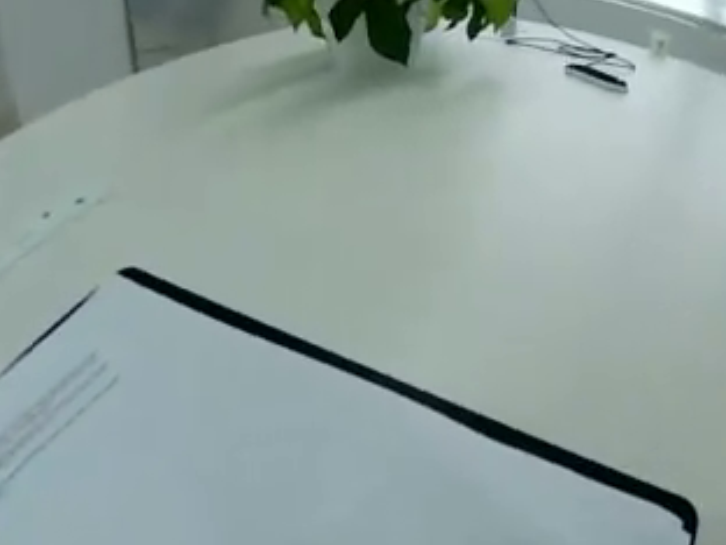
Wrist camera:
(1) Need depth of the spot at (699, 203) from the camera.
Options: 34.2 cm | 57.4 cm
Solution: 34.2 cm
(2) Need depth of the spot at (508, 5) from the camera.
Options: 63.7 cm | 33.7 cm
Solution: 63.7 cm
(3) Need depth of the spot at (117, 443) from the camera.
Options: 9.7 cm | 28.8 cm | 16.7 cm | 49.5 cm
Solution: 16.7 cm
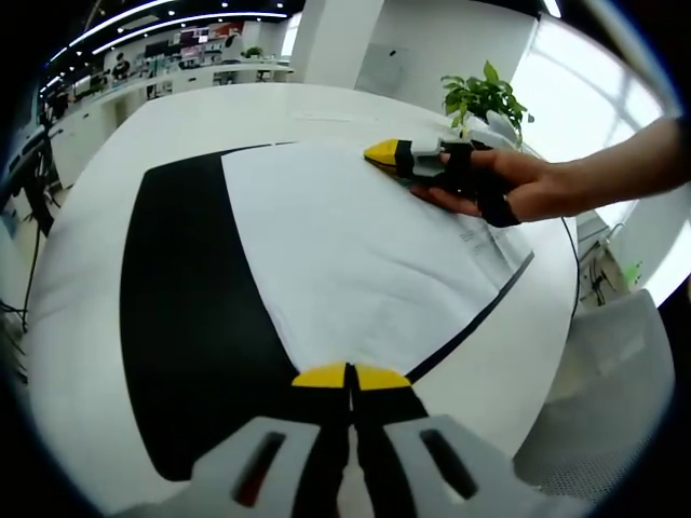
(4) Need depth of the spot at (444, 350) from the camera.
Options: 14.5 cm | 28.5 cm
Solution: 14.5 cm
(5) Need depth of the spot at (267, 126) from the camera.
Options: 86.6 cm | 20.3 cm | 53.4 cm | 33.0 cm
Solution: 33.0 cm
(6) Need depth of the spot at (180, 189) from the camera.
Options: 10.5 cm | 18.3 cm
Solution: 18.3 cm
